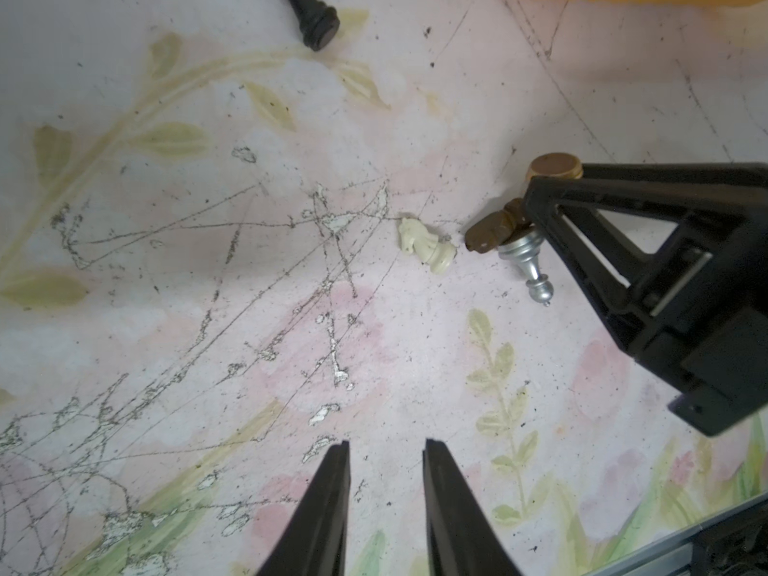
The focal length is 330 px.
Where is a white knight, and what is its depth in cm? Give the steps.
Pixel: (425, 242)
Edge pixels: (397, 226), (450, 262)
Apparent size = sqrt((450 - 397)**2 + (262 - 226)**2) = 64 px
True size ~ 3.3 cm
Depth = focal length * true size / apparent size = 330 * 3.3 / 64 = 17.0 cm
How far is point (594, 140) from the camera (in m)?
0.20
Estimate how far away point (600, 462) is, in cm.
24.8
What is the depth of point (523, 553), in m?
0.24
